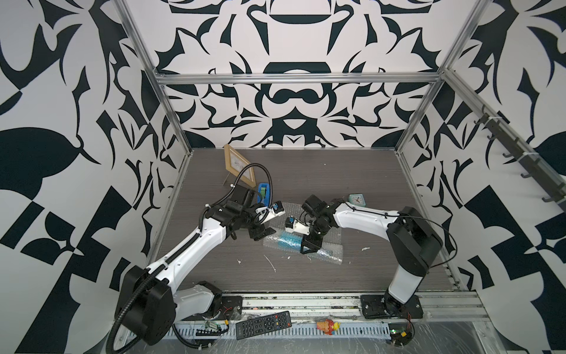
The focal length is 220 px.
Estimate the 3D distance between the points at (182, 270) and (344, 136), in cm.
101.9
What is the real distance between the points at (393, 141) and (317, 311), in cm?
94.9
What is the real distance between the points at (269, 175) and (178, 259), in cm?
33.1
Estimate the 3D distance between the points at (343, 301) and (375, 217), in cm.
40.0
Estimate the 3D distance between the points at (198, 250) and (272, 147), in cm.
84.5
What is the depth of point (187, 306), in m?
0.529
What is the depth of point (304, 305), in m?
0.770
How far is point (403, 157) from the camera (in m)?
1.265
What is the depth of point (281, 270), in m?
0.838
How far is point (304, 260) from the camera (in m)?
0.862
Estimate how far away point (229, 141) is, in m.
1.232
